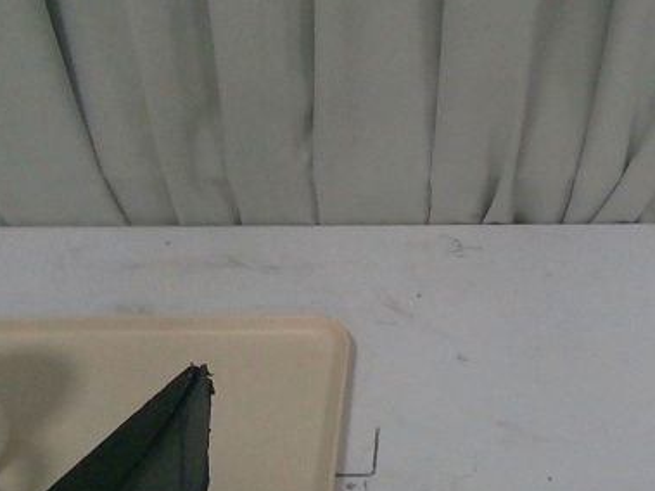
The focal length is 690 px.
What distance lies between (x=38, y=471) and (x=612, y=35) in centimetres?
47.9

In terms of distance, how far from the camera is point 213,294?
56.6cm

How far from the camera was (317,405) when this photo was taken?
45.2 cm

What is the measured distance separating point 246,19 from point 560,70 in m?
0.24

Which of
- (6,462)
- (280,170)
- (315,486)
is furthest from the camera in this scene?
(280,170)

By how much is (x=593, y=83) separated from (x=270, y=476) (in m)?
0.37

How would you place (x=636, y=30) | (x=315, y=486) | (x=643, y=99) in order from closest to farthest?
1. (x=315, y=486)
2. (x=636, y=30)
3. (x=643, y=99)

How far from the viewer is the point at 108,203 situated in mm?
648

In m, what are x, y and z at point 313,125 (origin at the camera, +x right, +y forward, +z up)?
(-0.010, 0.564, 0.098)

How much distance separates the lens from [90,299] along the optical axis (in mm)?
573

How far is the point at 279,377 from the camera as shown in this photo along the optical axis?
0.48m

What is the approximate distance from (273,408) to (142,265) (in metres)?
0.22

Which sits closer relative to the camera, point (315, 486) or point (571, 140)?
point (315, 486)

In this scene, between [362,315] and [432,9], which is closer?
[432,9]

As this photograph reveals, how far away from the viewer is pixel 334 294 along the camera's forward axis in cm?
55.3

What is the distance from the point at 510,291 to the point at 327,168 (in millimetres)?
185

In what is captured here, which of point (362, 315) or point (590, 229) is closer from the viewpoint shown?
point (362, 315)

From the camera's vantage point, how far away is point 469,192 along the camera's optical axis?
59.7 cm

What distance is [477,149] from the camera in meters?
0.56

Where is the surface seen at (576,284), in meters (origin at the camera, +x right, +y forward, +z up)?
(0.202, 0.540, -0.032)

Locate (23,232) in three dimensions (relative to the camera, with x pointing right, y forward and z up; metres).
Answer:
(-0.279, 0.672, 0.013)

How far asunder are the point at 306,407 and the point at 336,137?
0.23m

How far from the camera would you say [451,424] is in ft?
1.42
